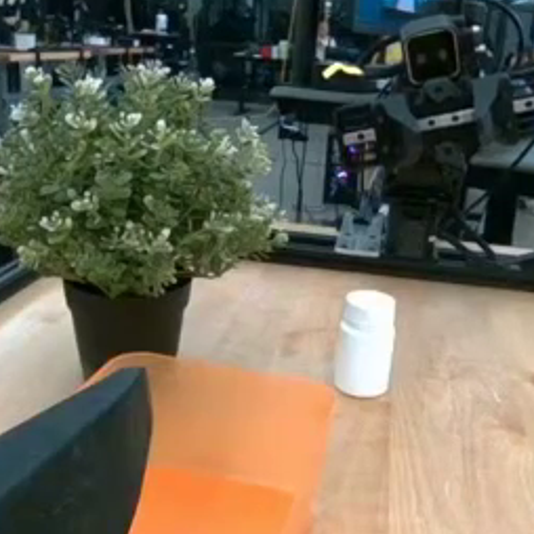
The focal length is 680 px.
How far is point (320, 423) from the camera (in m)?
0.381
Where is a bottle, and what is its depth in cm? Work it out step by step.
Pixel: (362, 371)
Endpoints: (358, 397), (373, 290)
Span in the image = √((373 − 358)² + (397 − 290)²) = 108 px
Actual span ≈ 7.9 cm
Distance = focal length × actual span ÷ span in the image = 680 × 7.9 ÷ 108 = 49.7 cm
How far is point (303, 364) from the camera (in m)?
0.540
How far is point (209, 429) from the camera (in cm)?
39.3
